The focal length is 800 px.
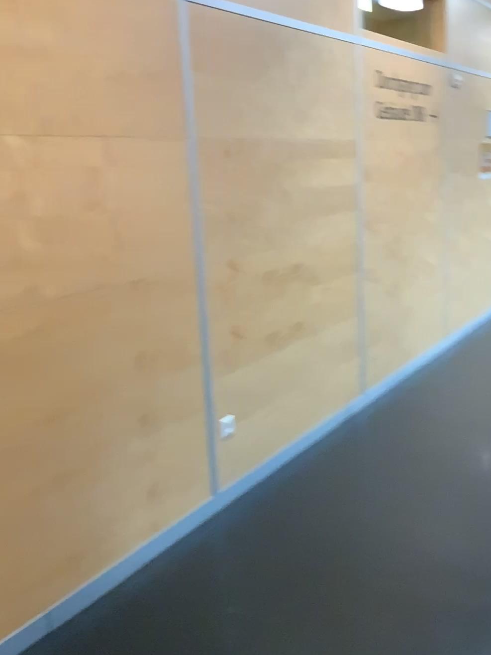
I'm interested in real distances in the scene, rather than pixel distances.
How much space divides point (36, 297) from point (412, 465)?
2.06m

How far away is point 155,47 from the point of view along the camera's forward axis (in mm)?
2948

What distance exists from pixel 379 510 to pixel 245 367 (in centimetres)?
88

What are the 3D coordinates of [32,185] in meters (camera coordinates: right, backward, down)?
(-0.65, -2.45, -0.43)

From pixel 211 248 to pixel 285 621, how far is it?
1547 mm

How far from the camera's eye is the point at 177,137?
3102mm

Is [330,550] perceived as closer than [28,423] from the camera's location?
No

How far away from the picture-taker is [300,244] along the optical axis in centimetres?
409

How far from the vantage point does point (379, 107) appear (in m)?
4.98

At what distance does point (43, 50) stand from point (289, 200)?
5.65 feet

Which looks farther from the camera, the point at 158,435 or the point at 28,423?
the point at 158,435

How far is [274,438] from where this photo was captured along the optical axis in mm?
3946

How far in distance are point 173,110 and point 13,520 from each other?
1.61m

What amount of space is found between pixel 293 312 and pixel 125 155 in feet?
4.92

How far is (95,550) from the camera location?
280 centimetres

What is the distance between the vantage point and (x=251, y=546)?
9.93ft

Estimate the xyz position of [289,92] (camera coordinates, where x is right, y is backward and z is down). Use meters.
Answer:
(0.22, -3.92, -1.15)

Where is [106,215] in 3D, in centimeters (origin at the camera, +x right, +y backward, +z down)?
(-48, -276, -39)

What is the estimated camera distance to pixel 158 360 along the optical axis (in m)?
3.08

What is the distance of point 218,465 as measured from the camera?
3.51 m
